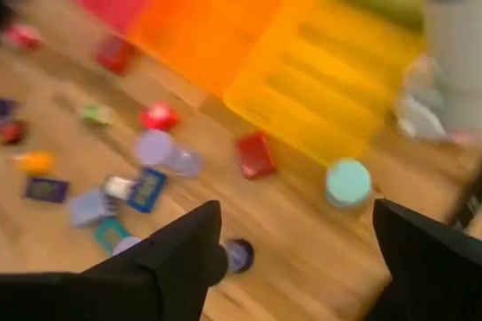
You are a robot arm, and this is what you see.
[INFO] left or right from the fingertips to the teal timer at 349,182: Right.
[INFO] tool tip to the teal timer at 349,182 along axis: 175 millimetres.
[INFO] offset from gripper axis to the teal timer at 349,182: Right: 66 millimetres / down: 70 millimetres.
